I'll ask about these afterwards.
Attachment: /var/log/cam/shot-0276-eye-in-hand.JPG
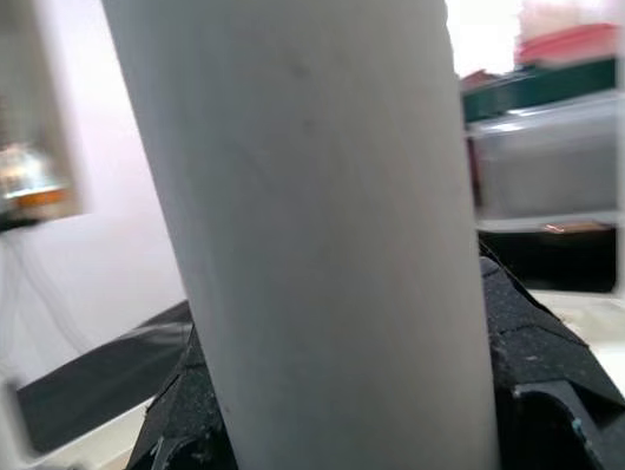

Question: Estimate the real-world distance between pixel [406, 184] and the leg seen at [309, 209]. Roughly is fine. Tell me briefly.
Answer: About 1 centimeter.

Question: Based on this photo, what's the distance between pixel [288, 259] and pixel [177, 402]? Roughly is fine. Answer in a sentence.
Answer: The distance is about 3 centimeters.

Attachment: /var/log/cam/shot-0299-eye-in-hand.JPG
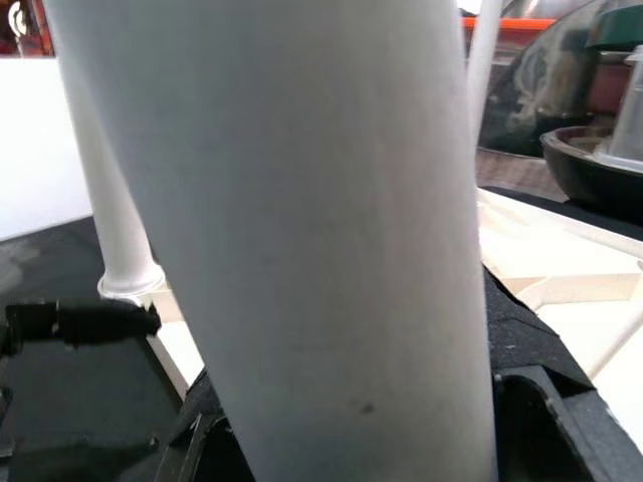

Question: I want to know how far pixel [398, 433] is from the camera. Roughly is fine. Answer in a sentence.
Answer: I'd estimate 6 centimeters.

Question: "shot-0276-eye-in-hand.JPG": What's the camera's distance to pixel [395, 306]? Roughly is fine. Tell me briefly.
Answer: Looks like 5 centimeters.

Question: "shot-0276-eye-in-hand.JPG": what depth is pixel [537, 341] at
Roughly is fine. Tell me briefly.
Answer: Close to 6 centimeters.

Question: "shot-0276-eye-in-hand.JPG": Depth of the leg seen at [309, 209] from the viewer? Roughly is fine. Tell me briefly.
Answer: Looks like 5 centimeters.

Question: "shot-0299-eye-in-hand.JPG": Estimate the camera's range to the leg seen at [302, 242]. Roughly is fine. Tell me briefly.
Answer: 5 centimeters from the camera.

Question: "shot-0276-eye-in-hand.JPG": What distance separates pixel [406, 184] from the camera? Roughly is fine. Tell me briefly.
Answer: Roughly 5 centimeters.

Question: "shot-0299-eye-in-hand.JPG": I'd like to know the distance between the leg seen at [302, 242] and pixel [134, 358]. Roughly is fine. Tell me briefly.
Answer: About 25 centimeters, straight-line.

